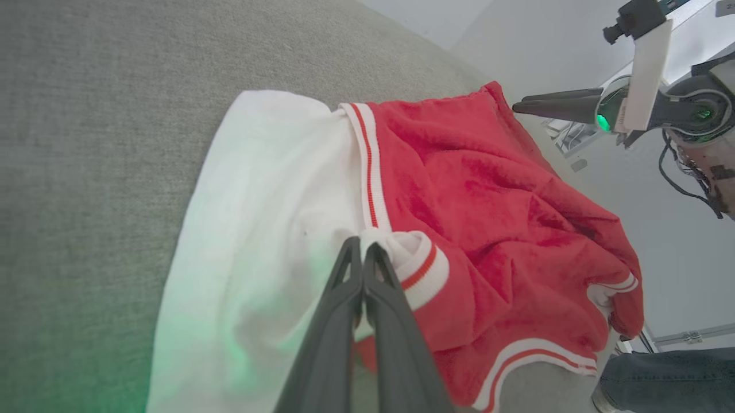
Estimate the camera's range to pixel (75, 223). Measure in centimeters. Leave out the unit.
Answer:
7.7
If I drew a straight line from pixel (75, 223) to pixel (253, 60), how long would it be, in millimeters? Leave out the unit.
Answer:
106
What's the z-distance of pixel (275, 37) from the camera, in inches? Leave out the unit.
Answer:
6.4
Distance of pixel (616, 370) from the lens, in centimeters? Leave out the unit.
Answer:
82.3
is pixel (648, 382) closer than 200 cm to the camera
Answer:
yes
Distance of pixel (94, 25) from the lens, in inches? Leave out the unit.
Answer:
4.3
